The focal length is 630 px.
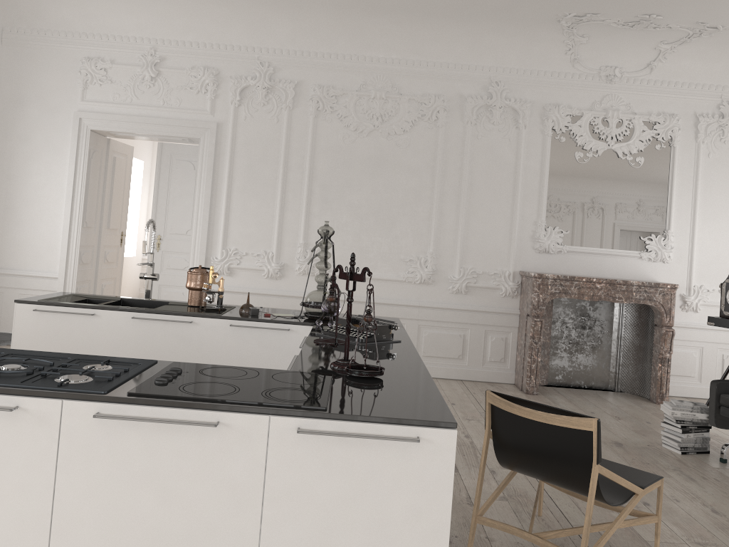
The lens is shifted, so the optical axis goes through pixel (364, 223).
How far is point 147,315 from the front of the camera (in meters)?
3.95

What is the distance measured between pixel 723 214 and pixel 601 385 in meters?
2.33

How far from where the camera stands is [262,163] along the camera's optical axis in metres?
6.92

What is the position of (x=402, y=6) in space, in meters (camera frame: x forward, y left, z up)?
(6.34, -0.38, 2.19)

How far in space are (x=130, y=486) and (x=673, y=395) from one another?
6.53 m

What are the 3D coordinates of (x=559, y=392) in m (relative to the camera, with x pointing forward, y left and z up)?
(6.67, -2.07, -1.79)

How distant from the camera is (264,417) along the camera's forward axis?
6.31 ft

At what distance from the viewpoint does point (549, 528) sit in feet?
10.8

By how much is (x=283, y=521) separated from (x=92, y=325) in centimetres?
251

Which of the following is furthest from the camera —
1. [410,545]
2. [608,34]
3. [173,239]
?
[173,239]

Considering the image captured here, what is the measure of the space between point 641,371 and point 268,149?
185 inches

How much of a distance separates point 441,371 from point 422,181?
82.2 inches

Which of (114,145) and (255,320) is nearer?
(255,320)

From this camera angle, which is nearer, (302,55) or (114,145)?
(302,55)

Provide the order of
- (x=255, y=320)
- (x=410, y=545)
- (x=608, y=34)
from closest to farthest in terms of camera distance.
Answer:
(x=410, y=545)
(x=255, y=320)
(x=608, y=34)

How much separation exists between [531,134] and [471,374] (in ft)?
8.92

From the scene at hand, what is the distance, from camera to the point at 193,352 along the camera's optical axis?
3.95 metres

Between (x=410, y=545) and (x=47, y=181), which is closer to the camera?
(x=410, y=545)

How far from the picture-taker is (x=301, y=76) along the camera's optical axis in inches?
274

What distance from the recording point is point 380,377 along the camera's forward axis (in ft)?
8.20

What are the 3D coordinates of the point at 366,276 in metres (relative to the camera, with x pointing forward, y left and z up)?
(6.87, -0.03, -0.58)

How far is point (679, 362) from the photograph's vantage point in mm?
6898

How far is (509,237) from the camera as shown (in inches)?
273
